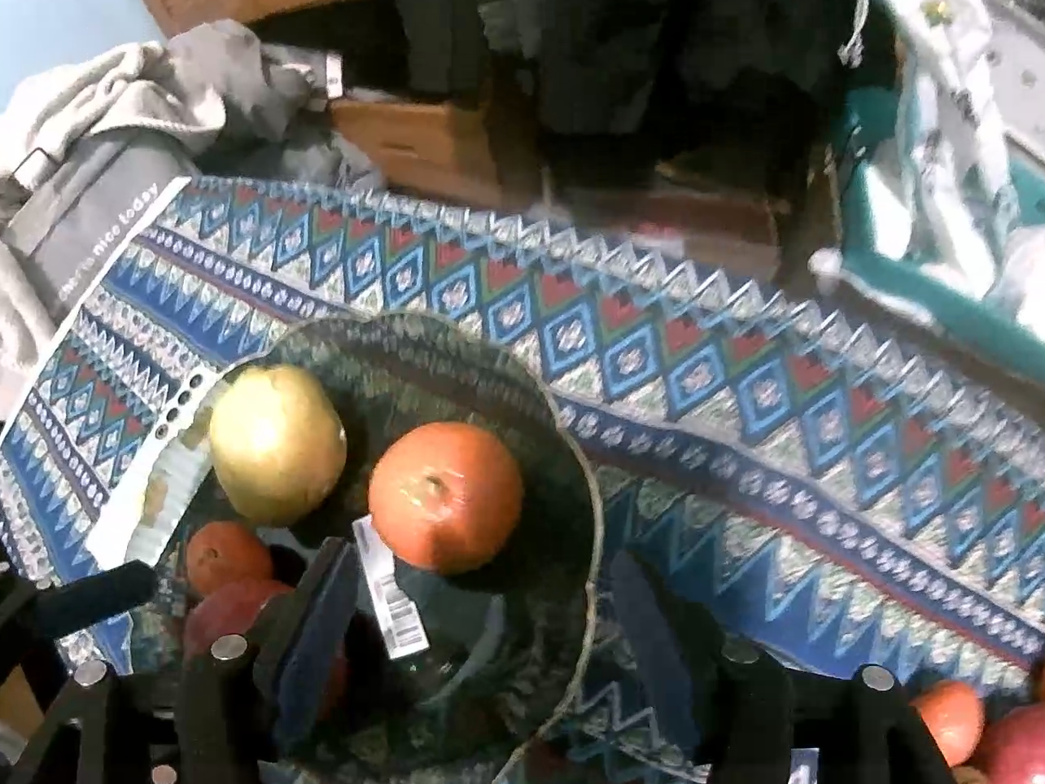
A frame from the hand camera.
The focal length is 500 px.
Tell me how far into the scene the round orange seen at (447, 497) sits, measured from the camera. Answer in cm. 18.6 centimetres
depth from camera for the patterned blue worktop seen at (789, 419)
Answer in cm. 19.8 centimetres
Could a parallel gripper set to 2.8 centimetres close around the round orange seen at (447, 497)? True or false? false
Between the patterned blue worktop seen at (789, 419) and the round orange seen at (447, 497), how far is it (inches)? 6.1 inches
